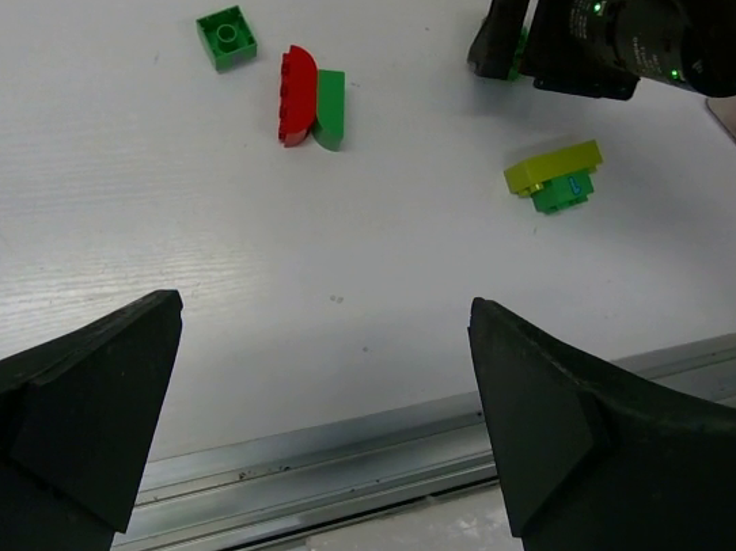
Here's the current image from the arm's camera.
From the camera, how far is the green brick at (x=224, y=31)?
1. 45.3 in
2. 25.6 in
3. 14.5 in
3
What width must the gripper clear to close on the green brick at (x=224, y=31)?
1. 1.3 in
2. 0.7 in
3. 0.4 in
1
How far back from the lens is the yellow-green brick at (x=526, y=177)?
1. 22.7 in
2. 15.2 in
2
